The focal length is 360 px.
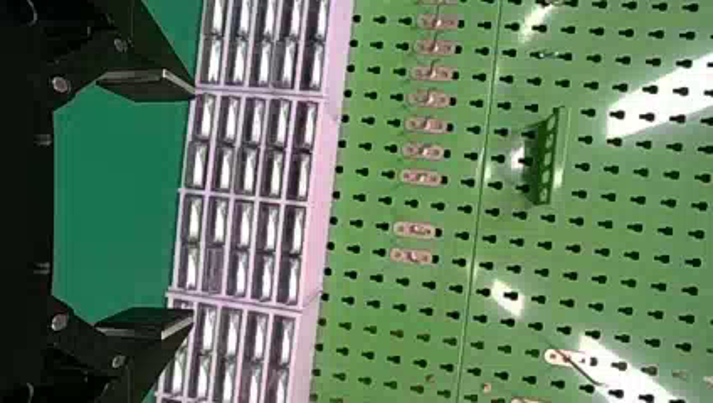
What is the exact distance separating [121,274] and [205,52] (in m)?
0.36

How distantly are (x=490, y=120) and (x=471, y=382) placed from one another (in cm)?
48.5

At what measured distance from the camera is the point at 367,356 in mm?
703

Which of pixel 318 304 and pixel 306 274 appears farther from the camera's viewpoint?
pixel 318 304

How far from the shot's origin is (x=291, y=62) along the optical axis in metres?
0.55

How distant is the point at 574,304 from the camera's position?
0.65 m

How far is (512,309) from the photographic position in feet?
2.16

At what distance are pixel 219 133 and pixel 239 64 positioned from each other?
0.372ft

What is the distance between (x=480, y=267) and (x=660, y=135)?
391 mm

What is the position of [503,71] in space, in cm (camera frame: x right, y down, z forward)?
(26.9, -24.7, 66.7)

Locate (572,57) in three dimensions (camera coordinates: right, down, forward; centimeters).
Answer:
(39.0, -26.8, 65.4)

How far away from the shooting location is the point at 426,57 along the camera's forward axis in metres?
0.69

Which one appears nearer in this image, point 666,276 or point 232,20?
point 232,20

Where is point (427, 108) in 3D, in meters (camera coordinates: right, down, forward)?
(0.131, -0.182, 0.683)

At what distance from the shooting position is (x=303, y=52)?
55.9 cm

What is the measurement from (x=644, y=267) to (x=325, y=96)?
0.62 meters

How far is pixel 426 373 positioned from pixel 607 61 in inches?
25.94

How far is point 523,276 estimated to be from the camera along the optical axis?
2.153 ft

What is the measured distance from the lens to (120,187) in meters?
0.47

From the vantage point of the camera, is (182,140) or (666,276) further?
(666,276)

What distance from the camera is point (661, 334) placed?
623mm
